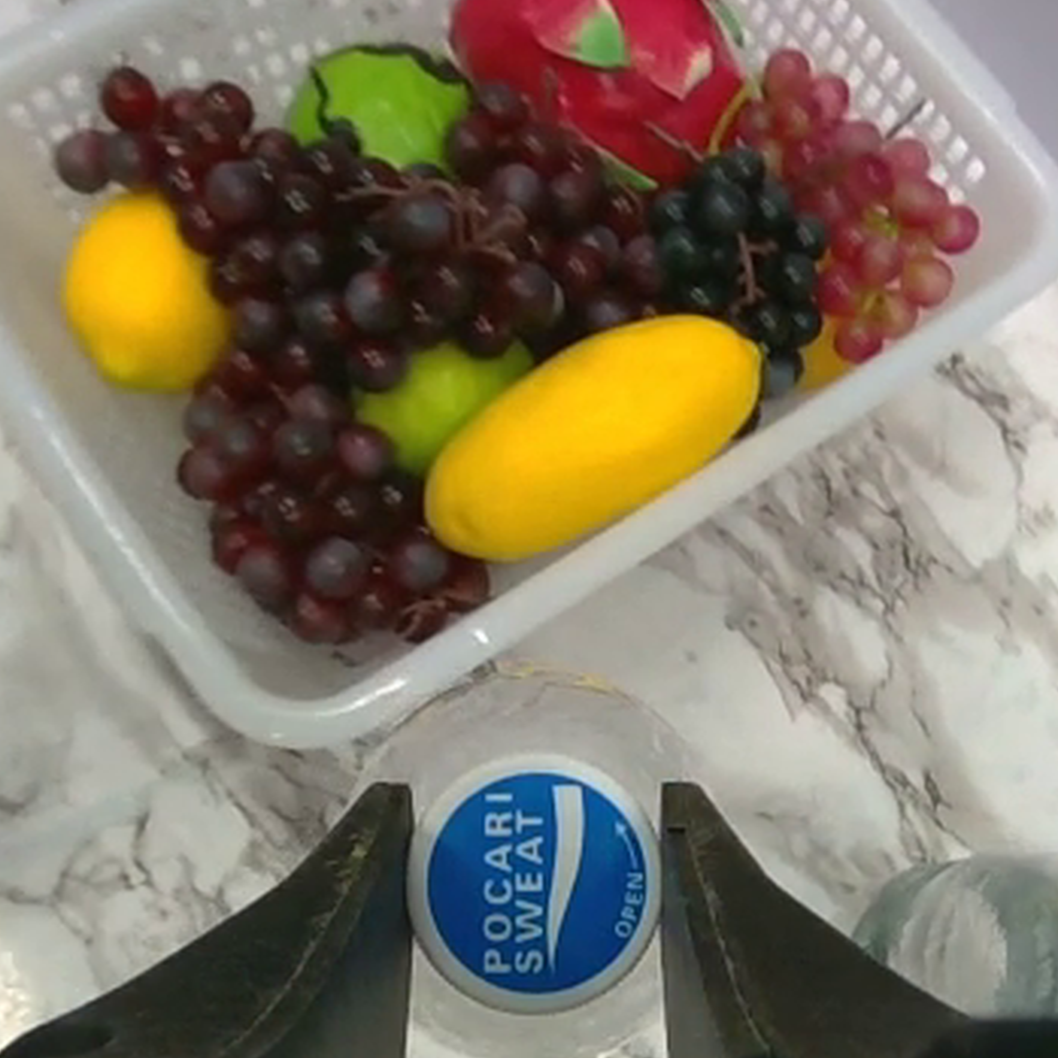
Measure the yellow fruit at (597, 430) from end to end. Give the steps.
True size ≈ 11.7 cm
Endpoints: (435, 529), (747, 341)
Apparent size = √((747 − 435)² + (529 − 341)²) = 364 px
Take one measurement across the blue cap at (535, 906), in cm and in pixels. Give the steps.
True size ≈ 2.8 cm
Endpoints: (535, 756), (535, 1011)
Apparent size = 1011 − 756 = 255 px
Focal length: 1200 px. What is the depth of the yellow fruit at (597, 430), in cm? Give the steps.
Depth = focal length × true size / apparent size = 1200 × 11.7 / 364 = 38.6 cm
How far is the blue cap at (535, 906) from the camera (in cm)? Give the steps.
Depth = focal length × true size / apparent size = 1200 × 2.8 / 255 = 13.2 cm
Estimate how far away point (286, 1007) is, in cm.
8.4
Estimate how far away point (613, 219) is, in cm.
43.5
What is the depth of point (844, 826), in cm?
46.2
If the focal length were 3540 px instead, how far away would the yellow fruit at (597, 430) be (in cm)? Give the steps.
Depth = focal length × true size / apparent size = 3540 × 11.7 / 364 = 113.8 cm
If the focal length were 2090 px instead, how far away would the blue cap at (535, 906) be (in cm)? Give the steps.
Depth = focal length × true size / apparent size = 2090 × 2.8 / 255 = 22.9 cm
